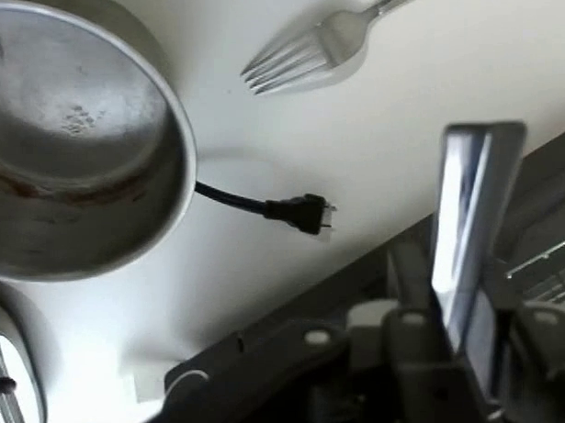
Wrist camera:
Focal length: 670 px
the spot at pixel 457,418 distance from viewpoint (metres)	0.091
nearest to cam (the spot at pixel 394,339|the spot at pixel 467,113)	spot at pixel 394,339
the spot at pixel 169,33 depth from viewpoint (metres)	0.378
Euclidean the spot at pixel 394,339–the spot at pixel 169,33 (metres)	0.297
depth reading for the spot at pixel 415,348 (metres)	0.117
